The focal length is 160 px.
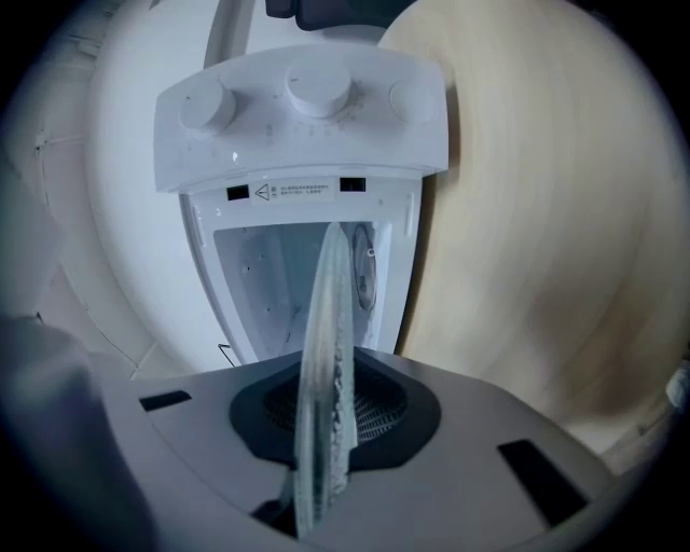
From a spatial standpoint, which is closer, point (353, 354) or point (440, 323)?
point (353, 354)

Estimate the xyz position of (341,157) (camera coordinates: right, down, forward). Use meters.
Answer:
(-0.002, -0.078, 0.096)

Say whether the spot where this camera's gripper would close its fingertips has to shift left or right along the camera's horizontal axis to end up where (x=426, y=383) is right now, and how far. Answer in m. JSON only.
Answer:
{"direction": "right", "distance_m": 0.044}

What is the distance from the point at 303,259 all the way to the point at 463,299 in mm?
372

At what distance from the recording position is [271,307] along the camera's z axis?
33.9 centimetres

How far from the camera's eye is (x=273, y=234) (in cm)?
34.7

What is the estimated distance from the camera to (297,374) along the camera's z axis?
0.074 m

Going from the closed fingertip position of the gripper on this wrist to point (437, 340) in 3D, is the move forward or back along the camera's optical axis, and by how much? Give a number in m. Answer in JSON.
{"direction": "forward", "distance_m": 0.049}

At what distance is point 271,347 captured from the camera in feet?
0.949

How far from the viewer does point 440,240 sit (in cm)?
15.1

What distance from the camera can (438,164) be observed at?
0.100m

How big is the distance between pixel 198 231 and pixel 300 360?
16.2 cm

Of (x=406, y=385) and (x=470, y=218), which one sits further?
(x=470, y=218)

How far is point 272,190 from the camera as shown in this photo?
0.413 feet

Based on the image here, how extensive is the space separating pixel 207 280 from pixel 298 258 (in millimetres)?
270

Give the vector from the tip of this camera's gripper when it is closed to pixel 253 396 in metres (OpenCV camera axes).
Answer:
(-0.030, -0.002, -0.054)

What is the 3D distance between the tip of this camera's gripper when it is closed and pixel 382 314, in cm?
10.5

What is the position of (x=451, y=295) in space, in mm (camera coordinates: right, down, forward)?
(102, 22, 138)

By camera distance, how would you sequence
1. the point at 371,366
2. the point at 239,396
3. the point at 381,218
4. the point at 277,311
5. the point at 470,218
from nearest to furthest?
the point at 239,396, the point at 371,366, the point at 470,218, the point at 381,218, the point at 277,311

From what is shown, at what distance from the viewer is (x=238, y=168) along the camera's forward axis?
0.091 meters

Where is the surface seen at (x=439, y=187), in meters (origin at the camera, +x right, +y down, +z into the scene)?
(0.094, -0.086, 0.137)

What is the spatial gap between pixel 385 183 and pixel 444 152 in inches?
2.19

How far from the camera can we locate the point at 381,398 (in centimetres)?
7.0

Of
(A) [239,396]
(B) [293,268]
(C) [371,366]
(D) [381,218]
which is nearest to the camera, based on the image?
(A) [239,396]

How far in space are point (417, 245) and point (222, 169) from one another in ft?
0.685

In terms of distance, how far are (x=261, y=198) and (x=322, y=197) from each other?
5.5 cm

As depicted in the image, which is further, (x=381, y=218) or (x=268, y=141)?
(x=381, y=218)
